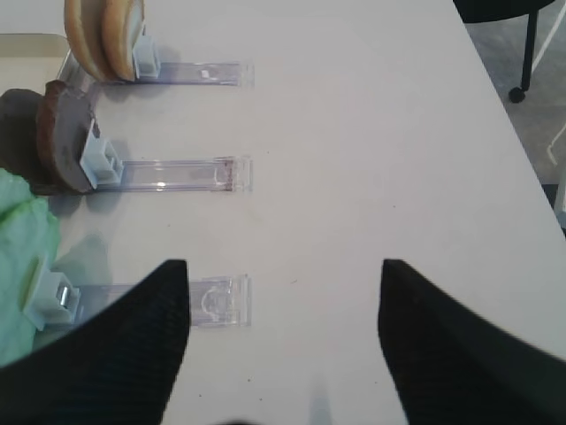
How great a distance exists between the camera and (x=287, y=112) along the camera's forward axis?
420mm

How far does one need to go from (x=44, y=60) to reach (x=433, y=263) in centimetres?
40.5

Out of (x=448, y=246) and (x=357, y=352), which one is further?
(x=448, y=246)

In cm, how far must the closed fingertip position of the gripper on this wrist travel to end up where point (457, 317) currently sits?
5.0

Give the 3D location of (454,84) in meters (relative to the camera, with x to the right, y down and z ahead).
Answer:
(0.179, -0.121, 0.461)

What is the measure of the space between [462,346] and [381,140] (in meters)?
0.343

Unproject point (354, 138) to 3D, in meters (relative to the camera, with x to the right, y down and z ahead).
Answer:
(0.064, -0.057, 0.403)

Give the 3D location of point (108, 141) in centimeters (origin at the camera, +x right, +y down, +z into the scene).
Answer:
(-13.6, -4.4, 33.3)

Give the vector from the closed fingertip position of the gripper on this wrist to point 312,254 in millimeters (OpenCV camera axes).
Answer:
(21, 16, 200)

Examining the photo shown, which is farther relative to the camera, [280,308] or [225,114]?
[225,114]

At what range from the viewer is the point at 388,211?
35.3cm

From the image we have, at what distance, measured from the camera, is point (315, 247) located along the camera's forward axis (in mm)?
326

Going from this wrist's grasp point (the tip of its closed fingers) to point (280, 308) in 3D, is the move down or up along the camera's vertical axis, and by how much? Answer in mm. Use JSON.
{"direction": "down", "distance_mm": 49}

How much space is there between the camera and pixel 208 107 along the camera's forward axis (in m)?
0.413

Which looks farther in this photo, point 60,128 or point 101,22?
point 101,22

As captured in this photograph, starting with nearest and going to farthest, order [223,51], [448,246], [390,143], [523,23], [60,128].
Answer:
1. [60,128]
2. [448,246]
3. [390,143]
4. [223,51]
5. [523,23]

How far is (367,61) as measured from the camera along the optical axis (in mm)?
477

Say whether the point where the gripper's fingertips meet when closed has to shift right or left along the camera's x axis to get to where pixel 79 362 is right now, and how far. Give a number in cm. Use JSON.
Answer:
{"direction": "left", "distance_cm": 3.2}

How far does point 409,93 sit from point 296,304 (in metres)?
0.266

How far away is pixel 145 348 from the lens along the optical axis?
0.086m

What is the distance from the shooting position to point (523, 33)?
5.930 ft

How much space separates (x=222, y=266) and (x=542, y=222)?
26.3cm

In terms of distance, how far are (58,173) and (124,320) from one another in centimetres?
22.8

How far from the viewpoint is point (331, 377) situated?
0.273m

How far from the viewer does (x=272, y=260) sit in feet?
1.037

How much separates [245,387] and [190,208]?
0.139 meters

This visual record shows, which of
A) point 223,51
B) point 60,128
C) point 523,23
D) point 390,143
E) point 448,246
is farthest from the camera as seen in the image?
point 523,23
